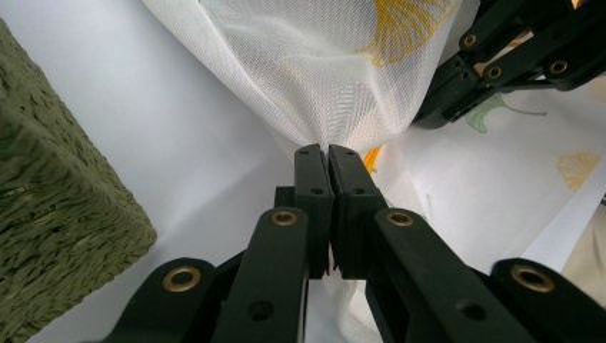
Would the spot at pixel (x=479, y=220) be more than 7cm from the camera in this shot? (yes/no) yes
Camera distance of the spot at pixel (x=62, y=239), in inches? 3.1
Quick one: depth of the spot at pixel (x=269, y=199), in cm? 15.1
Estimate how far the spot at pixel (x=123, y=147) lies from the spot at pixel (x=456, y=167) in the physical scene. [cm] 18.0
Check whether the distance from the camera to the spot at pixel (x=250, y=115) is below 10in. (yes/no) yes
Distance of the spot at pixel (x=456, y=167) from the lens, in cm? 18.3
